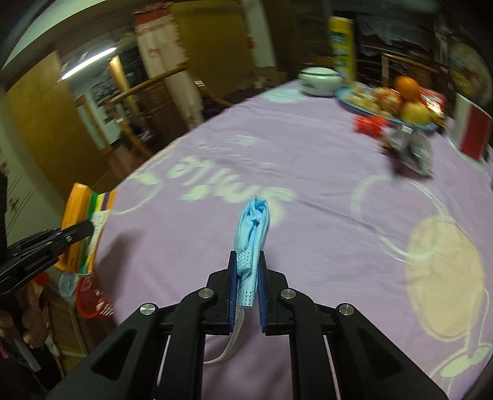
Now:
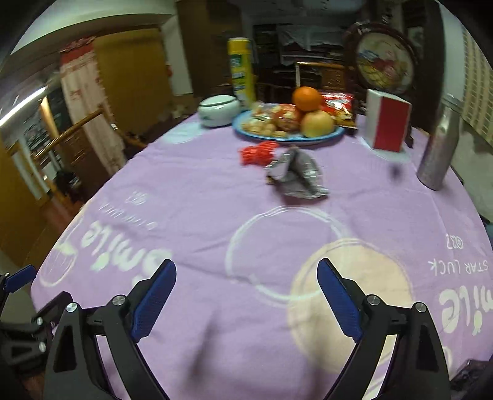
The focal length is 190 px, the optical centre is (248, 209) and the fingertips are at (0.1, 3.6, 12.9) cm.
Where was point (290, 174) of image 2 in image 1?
[404, 147]
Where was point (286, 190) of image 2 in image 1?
[404, 160]
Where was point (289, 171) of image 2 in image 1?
[404, 144]
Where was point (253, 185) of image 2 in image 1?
[366, 150]
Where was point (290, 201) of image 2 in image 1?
[401, 172]
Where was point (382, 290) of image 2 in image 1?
[467, 270]
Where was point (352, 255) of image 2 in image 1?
[450, 232]
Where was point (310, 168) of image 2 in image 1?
[424, 147]
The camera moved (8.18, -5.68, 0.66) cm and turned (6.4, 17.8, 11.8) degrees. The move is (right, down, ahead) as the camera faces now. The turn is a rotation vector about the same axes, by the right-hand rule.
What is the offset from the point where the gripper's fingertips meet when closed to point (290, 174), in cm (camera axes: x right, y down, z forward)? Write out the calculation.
Match in image 1: (404, 147)
Lens distortion: too large to triangulate
Depth by eye ≈ 27.1 cm
Right of the camera ≈ 6.2 cm
Down from the camera ≈ -5.2 cm
From the fingertips = (right, down, depth) - fingertips = (6.2, -5.2, 27.1) - (0.1, 3.6, 12.9) = (6.1, -8.8, 14.2) cm
If I closed now, would that point be between the fingertips? no
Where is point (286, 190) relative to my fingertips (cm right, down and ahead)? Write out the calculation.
Match in image 1: (404, 160)
Lens distortion: too large to triangulate
Depth by eye ≈ 26.1 cm
Right of the camera ≈ 5.4 cm
Down from the camera ≈ -2.7 cm
From the fingertips = (right, down, depth) - fingertips = (5.4, -2.7, 26.1) - (0.1, 3.6, 12.9) = (5.3, -6.3, 13.2) cm
If I closed now, would that point be between the fingertips? no
